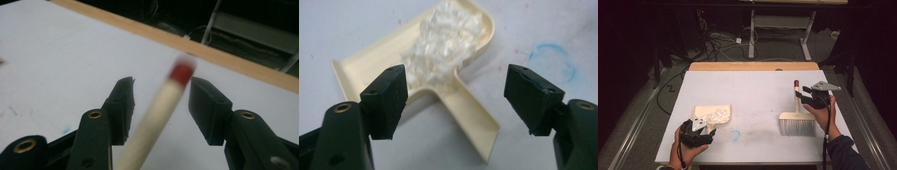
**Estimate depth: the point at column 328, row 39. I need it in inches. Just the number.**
8.4

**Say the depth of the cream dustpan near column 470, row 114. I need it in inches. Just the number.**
5.8

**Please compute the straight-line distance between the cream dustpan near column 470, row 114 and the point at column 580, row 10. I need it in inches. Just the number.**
7.3

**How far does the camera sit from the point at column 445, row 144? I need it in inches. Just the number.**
5.5

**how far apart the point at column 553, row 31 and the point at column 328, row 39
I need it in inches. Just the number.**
11.5

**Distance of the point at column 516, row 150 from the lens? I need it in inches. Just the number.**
5.2

